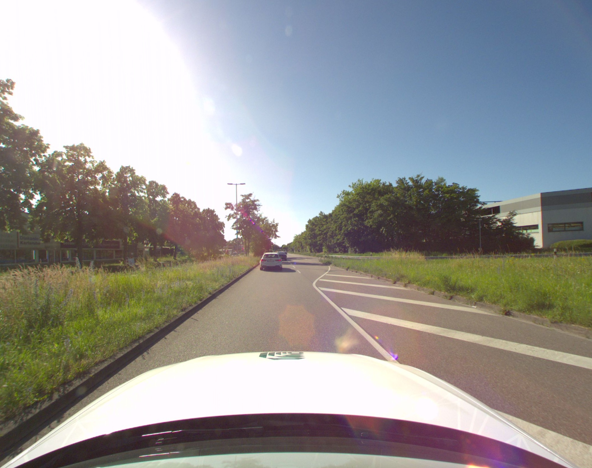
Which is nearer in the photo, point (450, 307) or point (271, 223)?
point (450, 307)

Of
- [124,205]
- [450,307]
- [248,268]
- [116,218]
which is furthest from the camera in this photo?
[124,205]

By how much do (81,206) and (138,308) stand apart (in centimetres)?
3281

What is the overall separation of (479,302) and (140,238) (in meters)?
50.7

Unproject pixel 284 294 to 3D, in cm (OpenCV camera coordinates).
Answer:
(-46, 211, 950)

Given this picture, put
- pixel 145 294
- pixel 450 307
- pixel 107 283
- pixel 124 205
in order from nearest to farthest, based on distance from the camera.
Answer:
pixel 107 283, pixel 145 294, pixel 450 307, pixel 124 205

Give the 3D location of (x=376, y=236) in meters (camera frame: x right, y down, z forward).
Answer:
(13.20, 0.43, 46.01)

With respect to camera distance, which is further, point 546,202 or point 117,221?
point 546,202

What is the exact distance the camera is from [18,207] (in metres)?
20.3

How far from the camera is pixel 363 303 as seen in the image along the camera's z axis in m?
7.88

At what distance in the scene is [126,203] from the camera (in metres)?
39.1

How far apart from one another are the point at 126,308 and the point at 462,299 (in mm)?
8862

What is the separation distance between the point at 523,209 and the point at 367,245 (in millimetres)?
22861

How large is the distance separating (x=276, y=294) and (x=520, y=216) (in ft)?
161

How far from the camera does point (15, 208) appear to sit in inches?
792

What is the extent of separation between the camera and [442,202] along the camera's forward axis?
4126cm

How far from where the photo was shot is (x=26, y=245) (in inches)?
1262

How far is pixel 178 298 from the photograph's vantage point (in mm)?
7048

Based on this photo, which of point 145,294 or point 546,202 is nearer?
point 145,294

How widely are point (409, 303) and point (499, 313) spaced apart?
1961mm

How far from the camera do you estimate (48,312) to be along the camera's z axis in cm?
428

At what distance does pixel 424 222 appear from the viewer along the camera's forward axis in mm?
44203

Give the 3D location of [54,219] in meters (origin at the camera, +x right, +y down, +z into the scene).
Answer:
(-26.14, -1.56, 27.54)
